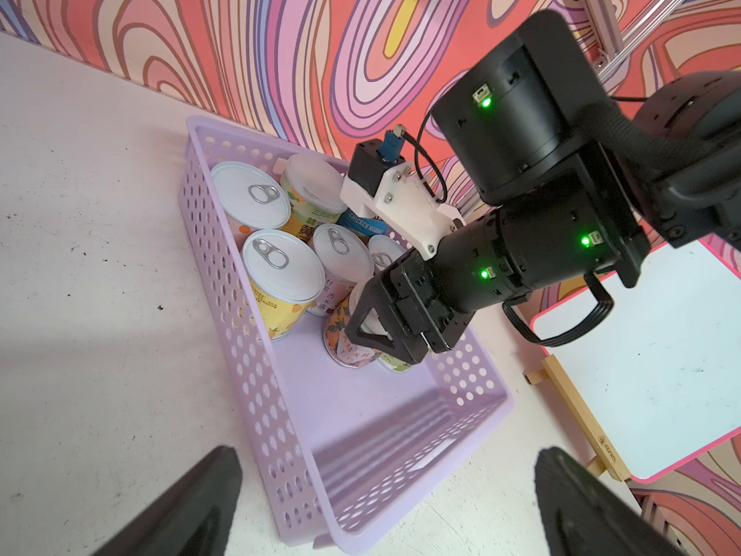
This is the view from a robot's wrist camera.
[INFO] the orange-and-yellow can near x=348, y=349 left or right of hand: Left
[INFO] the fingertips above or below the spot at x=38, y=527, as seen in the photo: Above
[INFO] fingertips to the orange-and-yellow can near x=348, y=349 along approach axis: 18.8 centimetres
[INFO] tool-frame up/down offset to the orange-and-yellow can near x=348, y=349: Down 10.7 centimetres
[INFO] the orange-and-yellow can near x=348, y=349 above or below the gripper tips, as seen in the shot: Above
